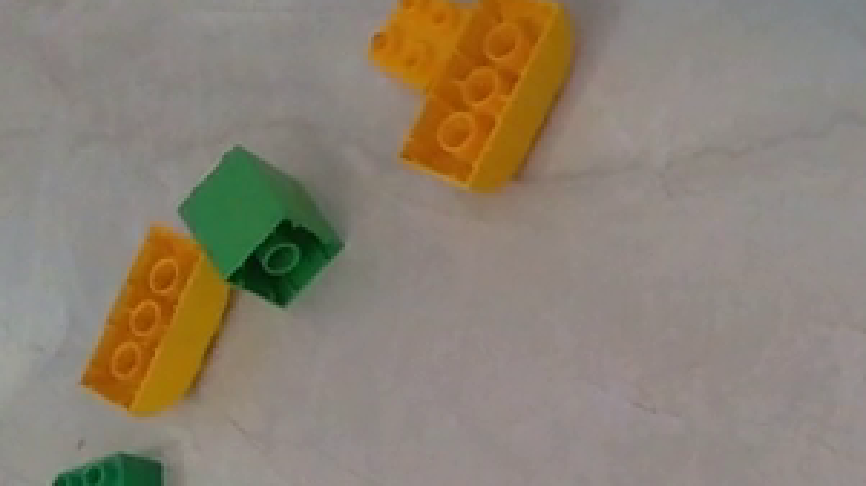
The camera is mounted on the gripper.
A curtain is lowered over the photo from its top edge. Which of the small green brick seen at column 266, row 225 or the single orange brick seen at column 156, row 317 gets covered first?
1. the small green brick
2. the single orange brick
1
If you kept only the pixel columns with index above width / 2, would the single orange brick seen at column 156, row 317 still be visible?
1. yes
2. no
2
